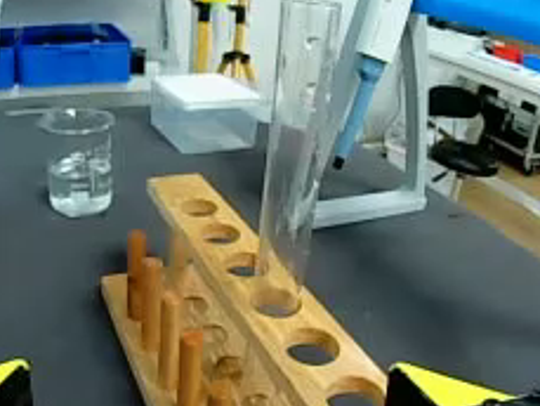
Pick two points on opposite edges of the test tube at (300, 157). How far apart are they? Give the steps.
Real size ≈ 2.3 cm
Endpoints: (266, 154), (327, 160)
Size in the image = √((327 − 266)² + (160 − 154)²) = 61 px
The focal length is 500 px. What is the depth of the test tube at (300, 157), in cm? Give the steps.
Depth = focal length × real size ÷ size in the image = 500 × 2.3 ÷ 61 = 18.9 cm
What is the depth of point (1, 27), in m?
2.050
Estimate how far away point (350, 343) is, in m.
0.184
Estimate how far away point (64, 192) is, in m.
0.426
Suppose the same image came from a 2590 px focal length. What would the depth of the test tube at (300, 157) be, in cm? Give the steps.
Depth = focal length × real size ÷ size in the image = 2590 × 2.3 ÷ 61 = 97.7 cm
